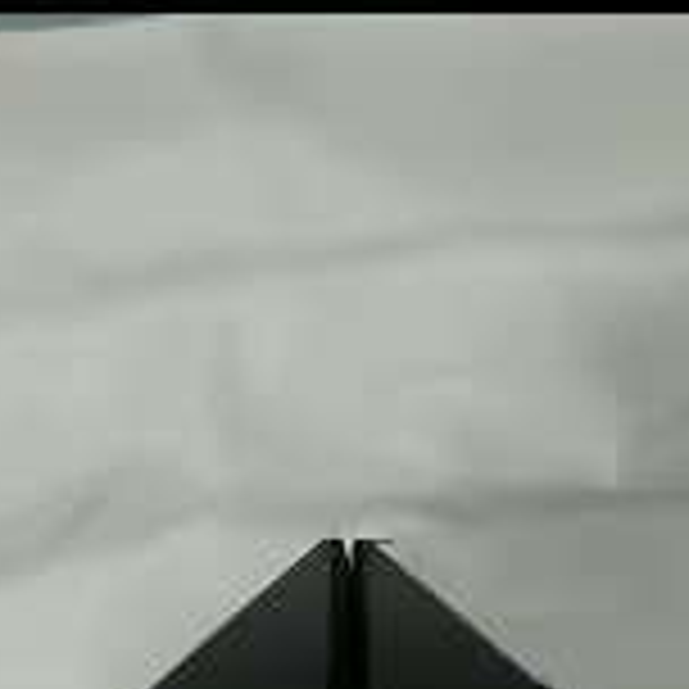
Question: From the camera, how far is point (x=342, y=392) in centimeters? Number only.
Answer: 28.2

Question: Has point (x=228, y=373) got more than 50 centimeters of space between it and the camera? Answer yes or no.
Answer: no

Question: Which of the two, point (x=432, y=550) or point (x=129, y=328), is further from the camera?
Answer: point (x=432, y=550)

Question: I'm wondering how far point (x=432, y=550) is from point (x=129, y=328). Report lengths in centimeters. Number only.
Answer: 11.6

